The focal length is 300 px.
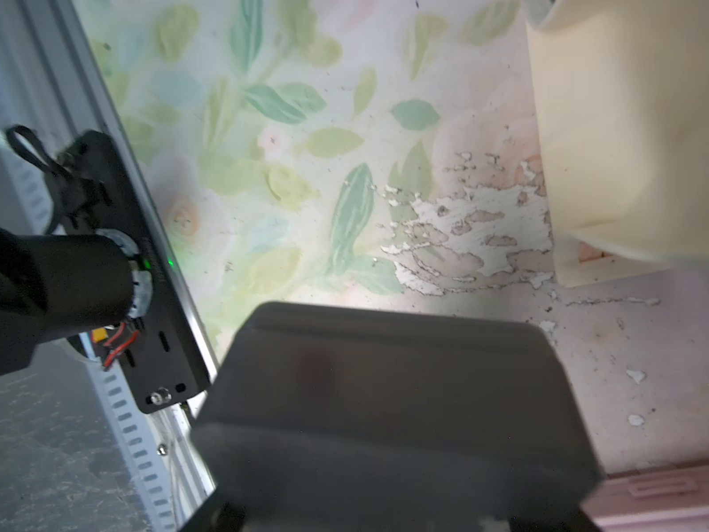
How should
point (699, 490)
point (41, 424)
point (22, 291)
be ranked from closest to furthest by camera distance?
point (699, 490), point (22, 291), point (41, 424)

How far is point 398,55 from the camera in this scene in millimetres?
172

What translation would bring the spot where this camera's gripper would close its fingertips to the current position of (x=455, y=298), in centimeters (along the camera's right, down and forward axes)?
(5.3, -3.5, 7.8)

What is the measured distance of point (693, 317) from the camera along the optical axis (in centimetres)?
13.4

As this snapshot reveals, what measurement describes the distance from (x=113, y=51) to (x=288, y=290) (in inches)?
8.42

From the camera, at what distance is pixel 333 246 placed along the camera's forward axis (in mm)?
195

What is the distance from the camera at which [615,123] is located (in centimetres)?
13.7

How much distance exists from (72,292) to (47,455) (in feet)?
0.788

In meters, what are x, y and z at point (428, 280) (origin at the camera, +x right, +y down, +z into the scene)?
(0.045, 0.009, 0.176)

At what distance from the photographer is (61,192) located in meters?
0.241

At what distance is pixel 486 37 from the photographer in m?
0.156

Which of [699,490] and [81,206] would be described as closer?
[699,490]

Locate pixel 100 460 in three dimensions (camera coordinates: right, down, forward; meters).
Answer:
(-0.235, 0.169, 0.290)

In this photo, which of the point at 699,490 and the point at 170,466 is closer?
the point at 699,490

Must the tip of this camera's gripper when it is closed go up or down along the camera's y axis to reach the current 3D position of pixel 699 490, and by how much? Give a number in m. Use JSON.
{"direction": "down", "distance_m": 0.047}

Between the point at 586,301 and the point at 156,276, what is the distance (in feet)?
0.943

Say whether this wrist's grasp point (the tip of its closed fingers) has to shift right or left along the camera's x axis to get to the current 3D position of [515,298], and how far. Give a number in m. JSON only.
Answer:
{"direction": "right", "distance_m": 0.083}

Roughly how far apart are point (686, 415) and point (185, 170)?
335 millimetres

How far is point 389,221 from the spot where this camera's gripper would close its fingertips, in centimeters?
11.8

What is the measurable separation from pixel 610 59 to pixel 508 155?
5.8cm

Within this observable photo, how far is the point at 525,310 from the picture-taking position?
16.0 cm

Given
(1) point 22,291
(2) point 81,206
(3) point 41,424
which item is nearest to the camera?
(1) point 22,291

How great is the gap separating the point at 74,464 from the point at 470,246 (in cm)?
41.0

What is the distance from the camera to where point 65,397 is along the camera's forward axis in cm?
29.7

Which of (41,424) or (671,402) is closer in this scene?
(671,402)

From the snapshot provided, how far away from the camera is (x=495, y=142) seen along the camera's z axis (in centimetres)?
15.7

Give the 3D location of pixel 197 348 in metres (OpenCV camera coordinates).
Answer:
(-0.121, 0.060, 0.240)
